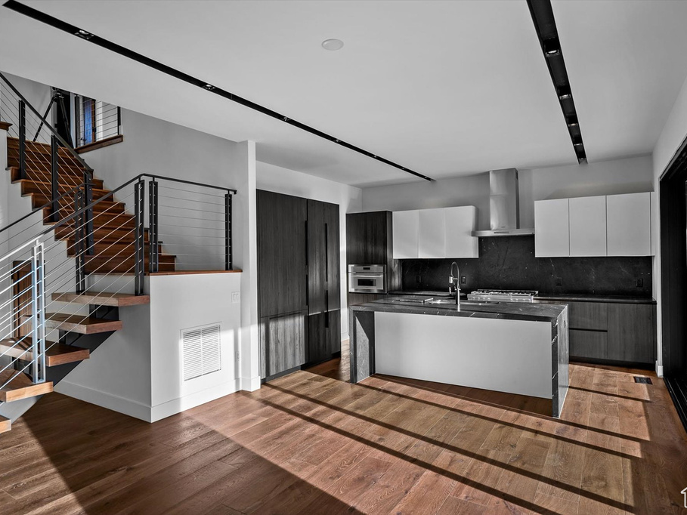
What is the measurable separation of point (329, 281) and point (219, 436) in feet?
9.56

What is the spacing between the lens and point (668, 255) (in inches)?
191

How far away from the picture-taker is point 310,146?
5.13 m

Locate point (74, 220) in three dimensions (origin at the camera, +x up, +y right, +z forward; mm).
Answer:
(403, -2902, 4807)

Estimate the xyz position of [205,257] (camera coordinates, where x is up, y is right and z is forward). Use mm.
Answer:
(-4, -1578, 5161)

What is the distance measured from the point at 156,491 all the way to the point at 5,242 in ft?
14.1

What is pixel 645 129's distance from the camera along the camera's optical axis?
4.69 metres

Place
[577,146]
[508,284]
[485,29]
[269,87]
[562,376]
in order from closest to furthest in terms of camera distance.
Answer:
1. [485,29]
2. [269,87]
3. [562,376]
4. [577,146]
5. [508,284]

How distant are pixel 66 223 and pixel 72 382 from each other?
170 centimetres

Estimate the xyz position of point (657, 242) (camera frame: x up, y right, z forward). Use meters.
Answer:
(0.16, 3.48, 5.19)

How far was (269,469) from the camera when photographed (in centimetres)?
293

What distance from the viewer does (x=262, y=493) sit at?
8.64 feet

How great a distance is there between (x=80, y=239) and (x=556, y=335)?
4249mm

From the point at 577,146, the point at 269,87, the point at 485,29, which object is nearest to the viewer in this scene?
the point at 485,29

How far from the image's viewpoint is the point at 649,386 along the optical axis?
476 centimetres

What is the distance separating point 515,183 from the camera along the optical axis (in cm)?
655

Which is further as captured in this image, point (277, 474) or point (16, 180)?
point (16, 180)

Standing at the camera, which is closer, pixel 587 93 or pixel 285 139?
pixel 587 93

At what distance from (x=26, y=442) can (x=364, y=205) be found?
6126 mm

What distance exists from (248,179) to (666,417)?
170 inches

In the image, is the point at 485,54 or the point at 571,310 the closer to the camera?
the point at 485,54

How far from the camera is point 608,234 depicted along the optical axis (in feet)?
19.1

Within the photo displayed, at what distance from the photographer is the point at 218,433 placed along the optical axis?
3529 mm
